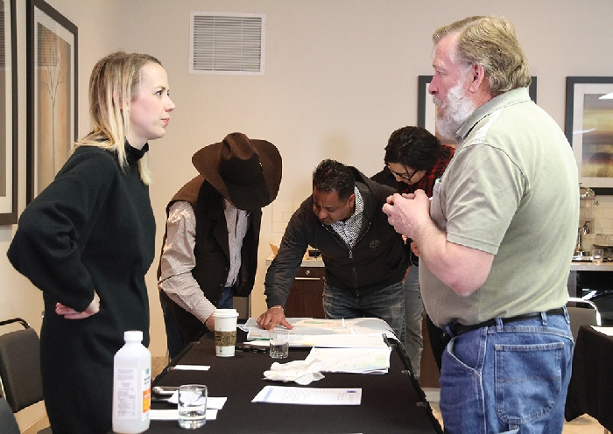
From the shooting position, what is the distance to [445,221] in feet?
5.40

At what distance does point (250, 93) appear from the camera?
538cm

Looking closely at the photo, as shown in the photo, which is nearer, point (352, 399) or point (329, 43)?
point (352, 399)

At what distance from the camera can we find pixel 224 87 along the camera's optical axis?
212 inches

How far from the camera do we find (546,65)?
534cm

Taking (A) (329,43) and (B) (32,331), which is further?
(A) (329,43)

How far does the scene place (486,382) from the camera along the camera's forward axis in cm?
152

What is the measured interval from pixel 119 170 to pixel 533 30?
4.36m

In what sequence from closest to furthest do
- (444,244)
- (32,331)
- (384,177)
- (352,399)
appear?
(444,244)
(352,399)
(32,331)
(384,177)

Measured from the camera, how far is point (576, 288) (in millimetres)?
4770

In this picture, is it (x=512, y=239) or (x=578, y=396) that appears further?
(x=578, y=396)

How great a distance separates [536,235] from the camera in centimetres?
154

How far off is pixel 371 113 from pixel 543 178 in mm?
3937

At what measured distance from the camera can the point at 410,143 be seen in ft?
12.0

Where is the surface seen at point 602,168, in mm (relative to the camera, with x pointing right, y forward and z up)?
(2274, 5340, 373)

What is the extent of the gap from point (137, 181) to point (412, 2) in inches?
155

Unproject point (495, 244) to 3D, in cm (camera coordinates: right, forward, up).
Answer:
(40, 146, -6)

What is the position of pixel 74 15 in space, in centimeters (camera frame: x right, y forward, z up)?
(-144, 432, 125)

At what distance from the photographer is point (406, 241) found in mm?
3068

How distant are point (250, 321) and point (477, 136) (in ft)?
5.18

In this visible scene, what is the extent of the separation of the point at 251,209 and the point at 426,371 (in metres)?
2.45

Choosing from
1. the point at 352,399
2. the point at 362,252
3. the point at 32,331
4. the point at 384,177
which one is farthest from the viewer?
the point at 384,177

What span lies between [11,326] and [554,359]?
276cm
